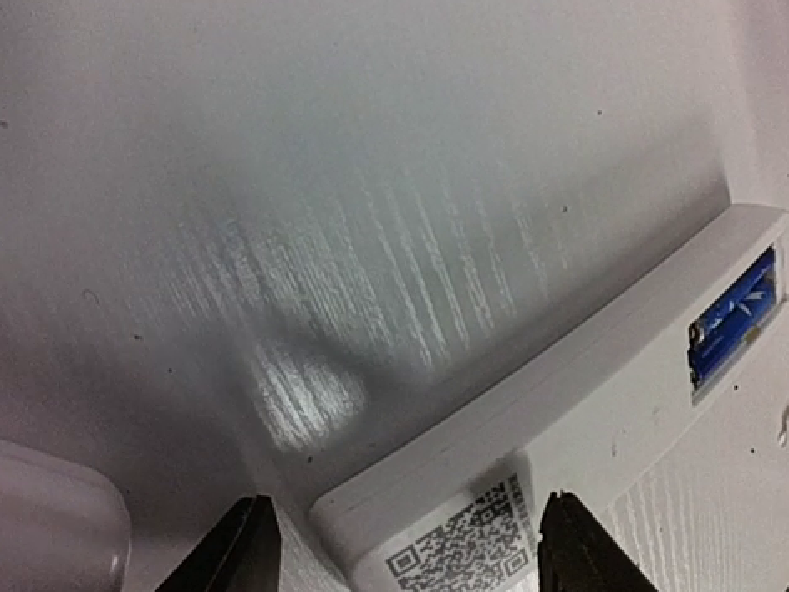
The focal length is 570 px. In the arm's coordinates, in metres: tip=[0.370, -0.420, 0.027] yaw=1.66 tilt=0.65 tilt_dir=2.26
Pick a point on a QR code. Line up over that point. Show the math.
QR code: at (458, 562)
Going straight down, the gripper lands at: (405, 529)
Error right in the picture ~ 0.008 m
Error up in the picture ~ -0.006 m
Picture right, in the arm's axes = (cos(yaw), sin(yaw)) = (cos(1.66), sin(1.66)) = (-0.089, 0.996)
Picture up, in the arm's axes = (-sin(yaw), cos(yaw)) = (-0.996, -0.089)
Move = error right * picture right + error up * picture up = 0.008 * (-0.089, 0.996) + (-0.006) * (-0.996, -0.089) = (0.005, 0.009) m
New position = tip + move = (0.370, -0.420) + (0.005, 0.009) = (0.375, -0.411) m
Distance to move = sqrt(0.005**2 + 0.009**2) = 0.010 m
Lined up before the move (within 0.02 m)? 0.010 < 0.02, so yes
